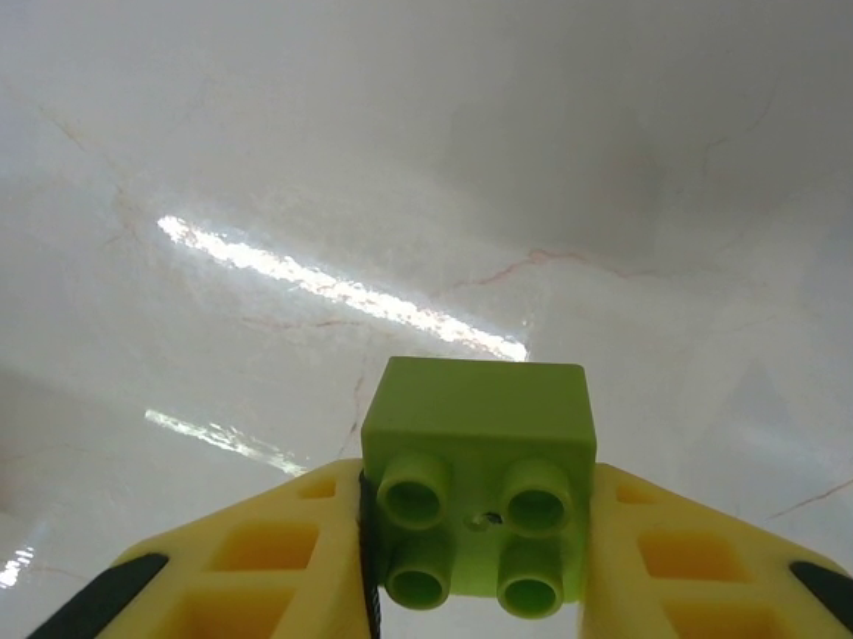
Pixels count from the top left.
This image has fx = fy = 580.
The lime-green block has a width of 3.0 centimeters.
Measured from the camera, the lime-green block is 7.6 centimeters away.
